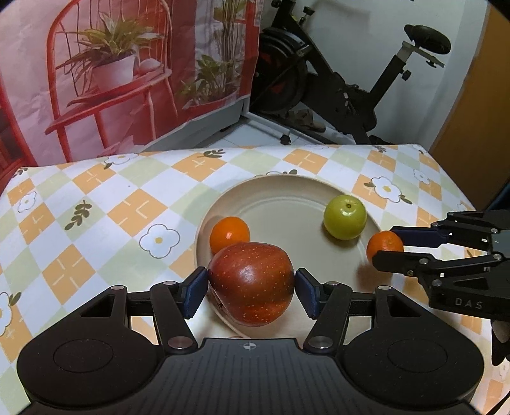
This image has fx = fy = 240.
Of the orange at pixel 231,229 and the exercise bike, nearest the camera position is the orange.
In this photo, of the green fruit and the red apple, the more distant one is the green fruit.
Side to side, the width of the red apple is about 5 cm.
